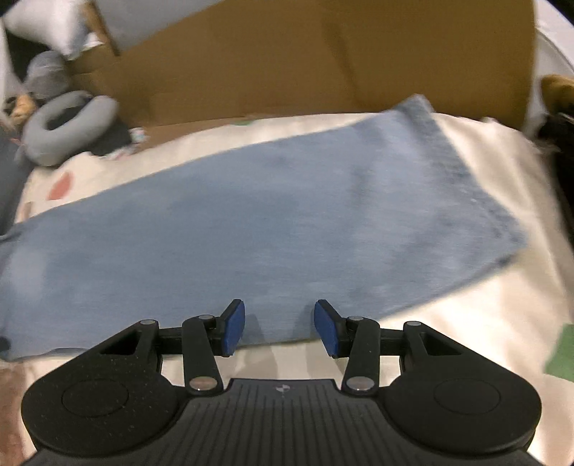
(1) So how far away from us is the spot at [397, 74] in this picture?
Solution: 10.0 inches
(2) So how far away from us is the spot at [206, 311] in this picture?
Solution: 7.0 inches
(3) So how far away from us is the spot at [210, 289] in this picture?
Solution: 7.5 inches
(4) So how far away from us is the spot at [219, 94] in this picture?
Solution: 16.8 inches
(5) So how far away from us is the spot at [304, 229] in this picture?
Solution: 7.8 inches
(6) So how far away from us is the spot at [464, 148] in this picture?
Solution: 8.4 inches
